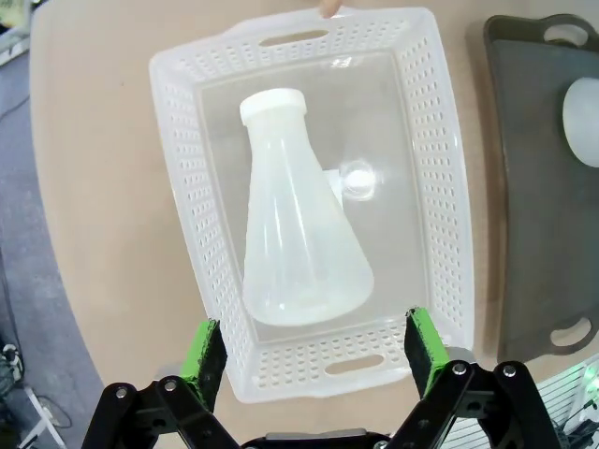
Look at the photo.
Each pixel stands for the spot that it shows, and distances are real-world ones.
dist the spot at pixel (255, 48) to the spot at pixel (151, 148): 14.0 cm
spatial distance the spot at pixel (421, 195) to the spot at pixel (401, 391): 23.0 cm
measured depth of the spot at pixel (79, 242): 31.1 cm
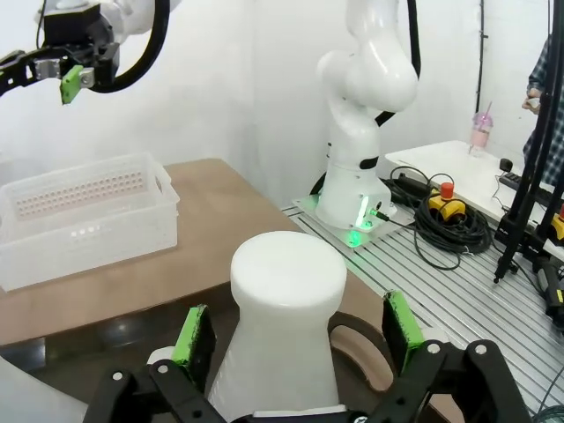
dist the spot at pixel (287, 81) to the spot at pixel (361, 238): 105.1 cm
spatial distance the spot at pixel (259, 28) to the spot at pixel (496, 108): 231.1 cm
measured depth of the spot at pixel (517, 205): 69.0 cm
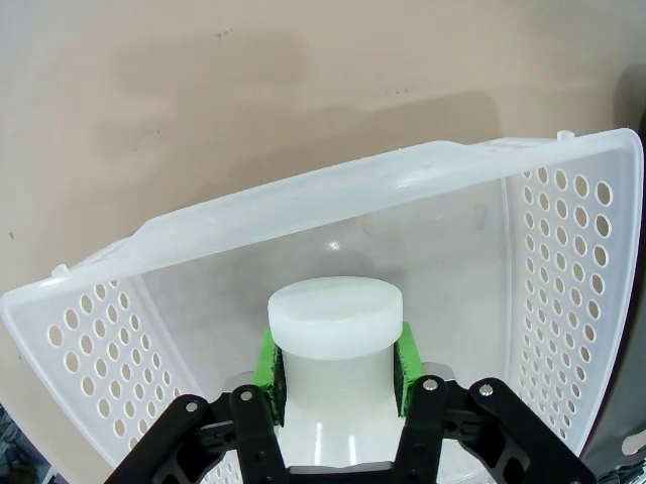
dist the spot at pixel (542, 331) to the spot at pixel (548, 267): 3.7 cm
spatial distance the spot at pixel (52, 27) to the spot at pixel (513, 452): 24.1 cm
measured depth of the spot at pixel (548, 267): 14.0 cm
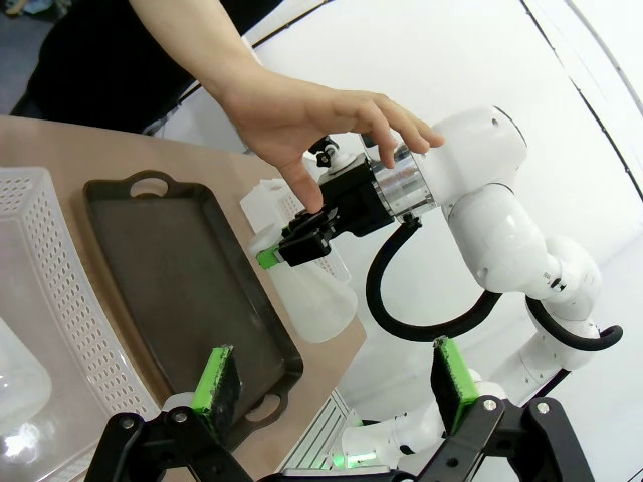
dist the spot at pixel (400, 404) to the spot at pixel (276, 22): 203.1 cm
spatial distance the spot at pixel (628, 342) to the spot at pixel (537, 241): 159.6 cm
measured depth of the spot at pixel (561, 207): 133.9 cm
